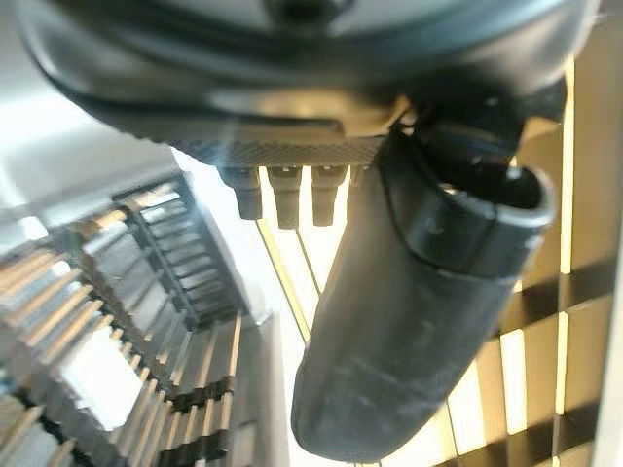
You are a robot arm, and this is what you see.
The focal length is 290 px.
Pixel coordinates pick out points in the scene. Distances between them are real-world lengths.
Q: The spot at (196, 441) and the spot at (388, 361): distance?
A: about 284 mm
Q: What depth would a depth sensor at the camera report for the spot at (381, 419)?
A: about 70 mm
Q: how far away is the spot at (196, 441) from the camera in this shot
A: about 265 mm
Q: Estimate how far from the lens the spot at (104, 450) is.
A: about 208 mm
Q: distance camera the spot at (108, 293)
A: about 272 mm
